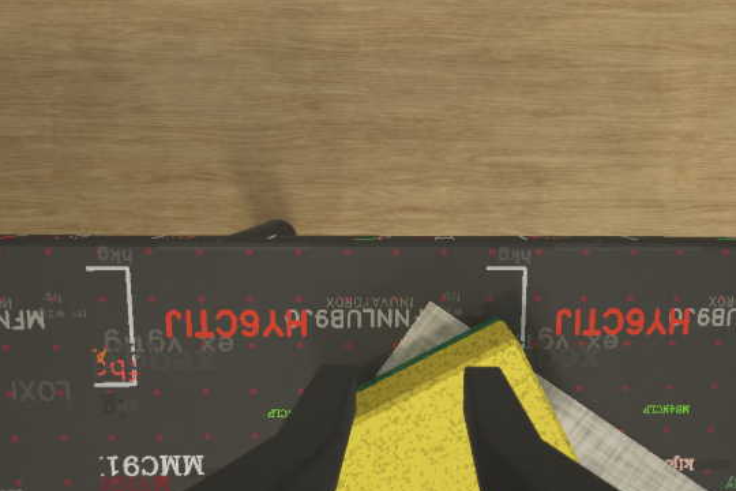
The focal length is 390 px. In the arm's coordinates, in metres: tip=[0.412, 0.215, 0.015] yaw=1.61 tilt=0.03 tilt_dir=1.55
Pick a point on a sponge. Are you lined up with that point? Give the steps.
Sponge: at (427, 438)
Spot straight below the gripper: (405, 283)
Gap right in the picture ≈ 0.010 m
Gap up in the picture ≈ -0.063 m
Picture right, in the arm's axes = (cos(yaw), sin(yaw)) = (cos(1.61), sin(1.61)) = (-0.039, 0.999)
Picture up, in the arm's axes = (-sin(yaw), cos(yaw)) = (-0.999, -0.039)
Move = gap right * picture right + gap up * picture up = 0.010 * (-0.039, 0.999) + (-0.063) * (-0.999, -0.039) = (0.063, 0.012) m
Goal = tip + move = (0.412, 0.215) + (0.063, 0.012) = (0.475, 0.227) m
Distance to move = sqrt(0.063^2 + 0.012^2) = 0.064 m
Lined up (within 0.02 m)? 0.064 >= 0.02, so no
